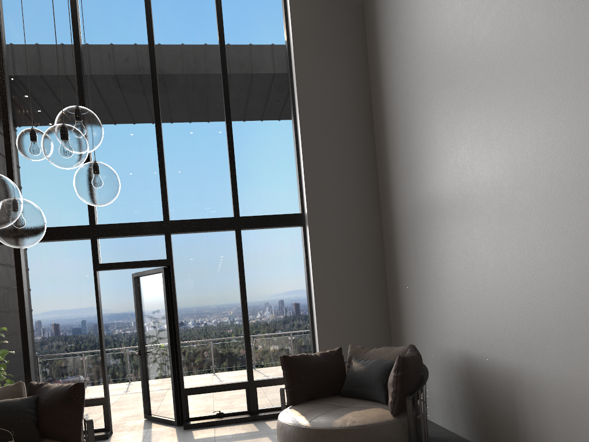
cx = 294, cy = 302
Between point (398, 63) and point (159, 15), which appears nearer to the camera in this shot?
point (398, 63)

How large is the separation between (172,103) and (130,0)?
4.35 feet

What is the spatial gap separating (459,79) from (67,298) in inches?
190

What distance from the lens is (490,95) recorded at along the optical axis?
12.6 feet

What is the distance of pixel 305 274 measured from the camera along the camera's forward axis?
647 centimetres

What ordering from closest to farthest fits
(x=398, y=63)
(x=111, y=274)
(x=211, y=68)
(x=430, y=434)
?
(x=430, y=434) → (x=398, y=63) → (x=211, y=68) → (x=111, y=274)

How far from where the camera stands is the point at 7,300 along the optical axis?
233 inches

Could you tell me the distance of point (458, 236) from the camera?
4516 millimetres

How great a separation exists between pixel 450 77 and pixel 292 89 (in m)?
2.53

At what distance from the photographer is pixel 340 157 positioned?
632 cm

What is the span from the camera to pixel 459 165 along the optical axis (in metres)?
4.38

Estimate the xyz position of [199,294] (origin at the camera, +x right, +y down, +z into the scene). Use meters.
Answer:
(-1.19, -0.10, 6.28)

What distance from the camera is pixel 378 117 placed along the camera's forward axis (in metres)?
6.22

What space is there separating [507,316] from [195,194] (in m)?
4.02

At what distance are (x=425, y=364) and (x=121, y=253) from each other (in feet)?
12.5

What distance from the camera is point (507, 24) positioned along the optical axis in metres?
3.57

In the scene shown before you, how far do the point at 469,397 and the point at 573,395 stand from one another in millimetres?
1385

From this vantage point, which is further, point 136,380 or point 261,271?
point 136,380

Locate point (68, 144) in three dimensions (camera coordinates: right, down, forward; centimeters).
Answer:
(-94, -66, 209)

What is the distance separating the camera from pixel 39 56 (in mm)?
5995

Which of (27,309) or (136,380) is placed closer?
(27,309)

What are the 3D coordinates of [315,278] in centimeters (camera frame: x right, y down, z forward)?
(26, -30, 625)

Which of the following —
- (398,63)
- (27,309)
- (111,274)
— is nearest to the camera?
(398,63)
